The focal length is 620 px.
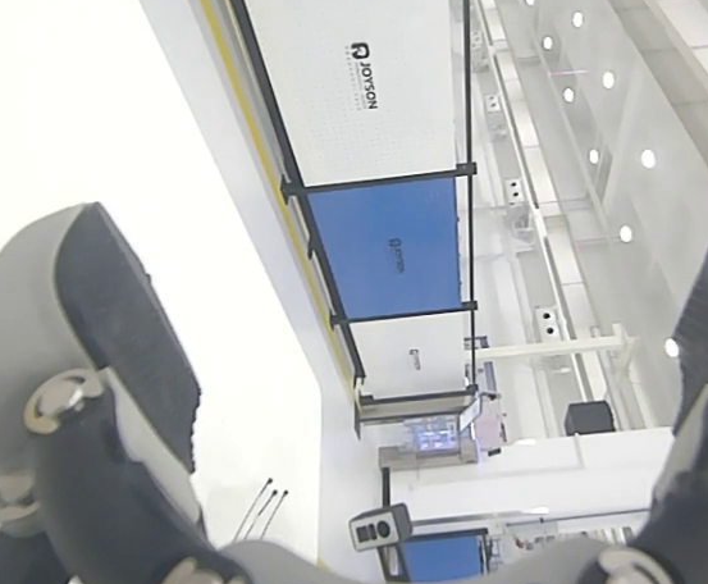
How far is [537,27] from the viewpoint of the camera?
5711 mm

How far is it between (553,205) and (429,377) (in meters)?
2.69

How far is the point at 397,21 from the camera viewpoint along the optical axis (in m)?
1.83

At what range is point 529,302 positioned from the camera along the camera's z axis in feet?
16.55

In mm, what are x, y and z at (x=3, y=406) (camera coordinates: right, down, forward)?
(-47, 15, 87)

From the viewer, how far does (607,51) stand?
4.86 metres

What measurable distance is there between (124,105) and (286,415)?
0.53 m

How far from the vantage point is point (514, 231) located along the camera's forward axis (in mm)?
5283

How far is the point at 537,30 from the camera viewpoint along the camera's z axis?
5.73 m

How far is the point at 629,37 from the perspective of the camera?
4420 millimetres

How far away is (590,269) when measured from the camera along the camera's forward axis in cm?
514.5

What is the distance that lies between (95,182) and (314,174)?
6.720ft

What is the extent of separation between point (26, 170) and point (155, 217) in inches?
6.08

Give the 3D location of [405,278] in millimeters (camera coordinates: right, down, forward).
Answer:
(243, -65, 2844)

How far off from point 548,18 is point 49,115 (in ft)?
20.60

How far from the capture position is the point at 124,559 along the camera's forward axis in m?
0.07

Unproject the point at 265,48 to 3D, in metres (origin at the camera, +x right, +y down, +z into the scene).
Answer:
(-0.302, -0.820, 1.965)
